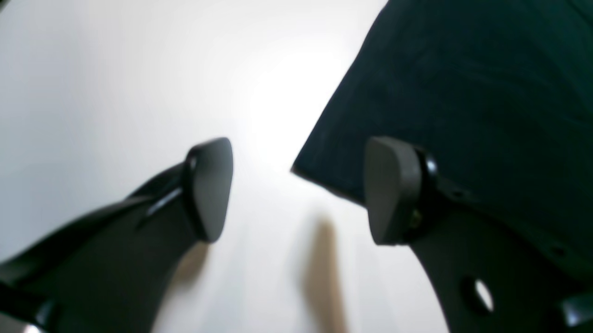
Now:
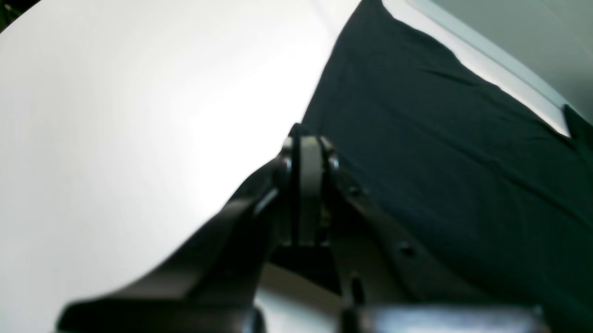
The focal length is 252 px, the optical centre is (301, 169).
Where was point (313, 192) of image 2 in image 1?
moved
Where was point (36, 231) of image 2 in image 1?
[183, 51]
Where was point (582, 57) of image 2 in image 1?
out of view
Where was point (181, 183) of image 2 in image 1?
[285, 18]
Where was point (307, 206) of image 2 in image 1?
moved
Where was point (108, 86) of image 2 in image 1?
out of view
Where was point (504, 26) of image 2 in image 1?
out of view
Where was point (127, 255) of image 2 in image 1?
[255, 69]
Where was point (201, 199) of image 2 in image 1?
[305, 30]
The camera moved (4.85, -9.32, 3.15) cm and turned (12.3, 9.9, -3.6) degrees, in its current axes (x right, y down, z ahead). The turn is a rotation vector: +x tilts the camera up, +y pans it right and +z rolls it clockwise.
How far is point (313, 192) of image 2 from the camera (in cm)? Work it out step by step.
In image 1: it moved, so can't triangulate
Depth ≈ 9.9 cm
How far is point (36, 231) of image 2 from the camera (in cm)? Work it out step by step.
In image 1: (183, 51)
Lens distortion: too large to triangulate
Depth ≈ 15.3 cm
